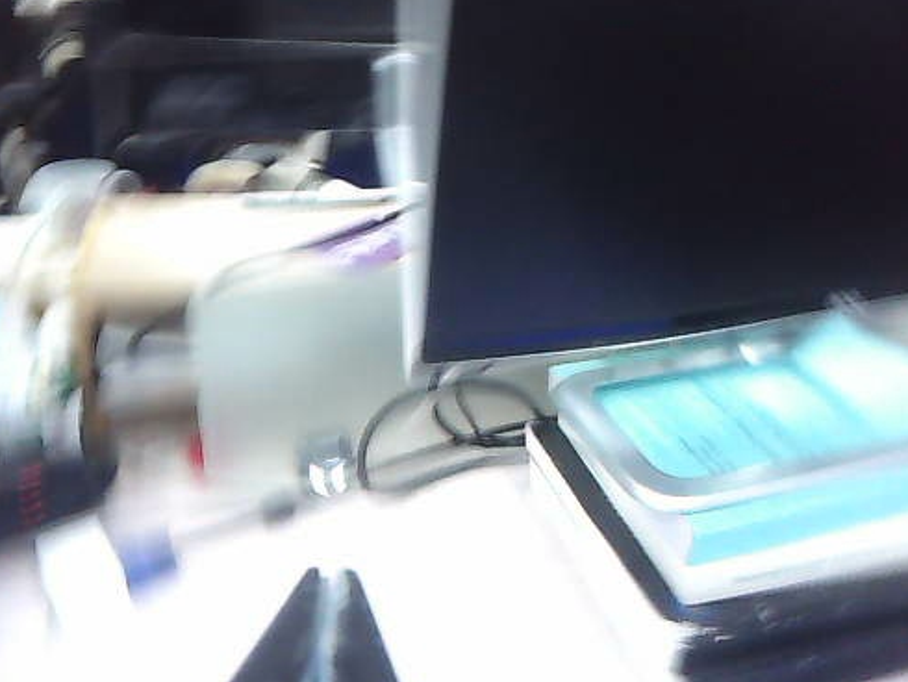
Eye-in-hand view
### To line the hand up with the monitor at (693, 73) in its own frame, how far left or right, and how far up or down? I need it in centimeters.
13.9 centimeters to the right, 3.7 centimeters down.

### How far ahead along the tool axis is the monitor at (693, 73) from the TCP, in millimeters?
~329 millimeters.

